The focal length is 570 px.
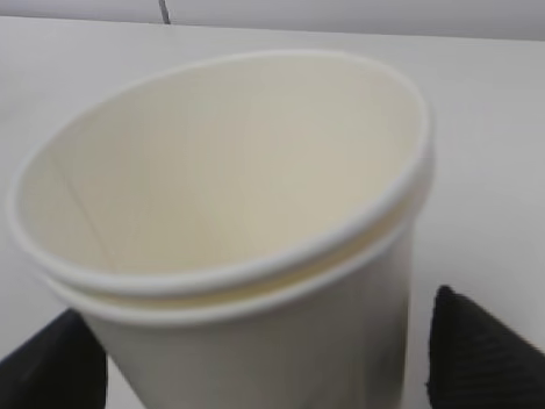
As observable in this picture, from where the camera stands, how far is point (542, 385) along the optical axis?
83mm

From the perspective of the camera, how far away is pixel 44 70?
430 millimetres

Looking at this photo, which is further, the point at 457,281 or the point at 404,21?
the point at 404,21

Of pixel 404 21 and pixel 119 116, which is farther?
pixel 404 21

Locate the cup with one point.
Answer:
[248, 291]

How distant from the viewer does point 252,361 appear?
0.082m

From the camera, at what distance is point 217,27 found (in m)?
0.439

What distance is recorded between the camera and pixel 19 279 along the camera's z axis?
222 mm

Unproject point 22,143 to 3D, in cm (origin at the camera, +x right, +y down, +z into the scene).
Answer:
(-14.2, -3.5, 32.7)

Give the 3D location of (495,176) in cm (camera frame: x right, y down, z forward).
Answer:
(8.5, -1.1, 21.8)

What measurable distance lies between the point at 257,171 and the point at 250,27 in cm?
33.1

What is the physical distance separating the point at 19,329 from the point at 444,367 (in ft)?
0.491

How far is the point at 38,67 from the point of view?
438mm

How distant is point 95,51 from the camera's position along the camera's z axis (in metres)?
0.447

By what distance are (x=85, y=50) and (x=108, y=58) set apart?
0.133ft

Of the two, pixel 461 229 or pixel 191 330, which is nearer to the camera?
pixel 191 330

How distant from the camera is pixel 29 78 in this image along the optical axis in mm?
421

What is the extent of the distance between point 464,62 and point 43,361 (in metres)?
0.273
